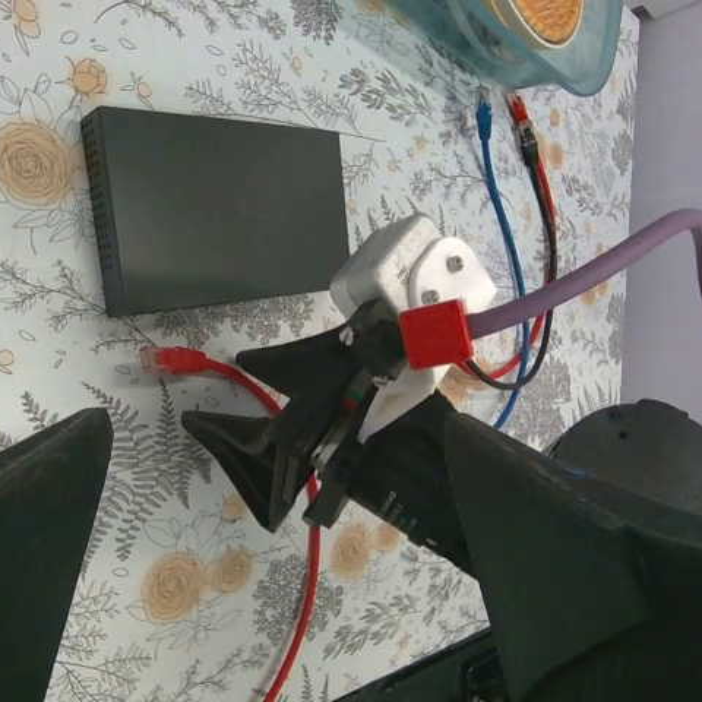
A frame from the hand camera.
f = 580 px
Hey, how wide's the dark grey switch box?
0.096 metres
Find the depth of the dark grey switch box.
0.308 metres
